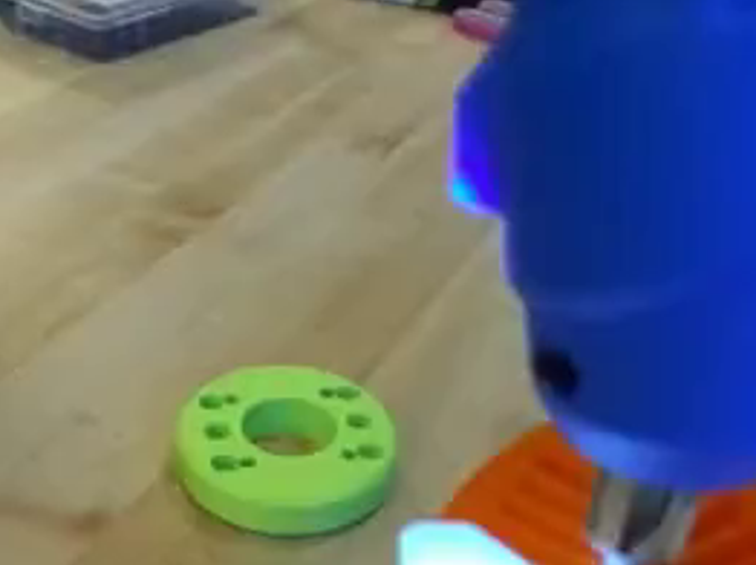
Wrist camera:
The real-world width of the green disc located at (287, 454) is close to 8 cm.
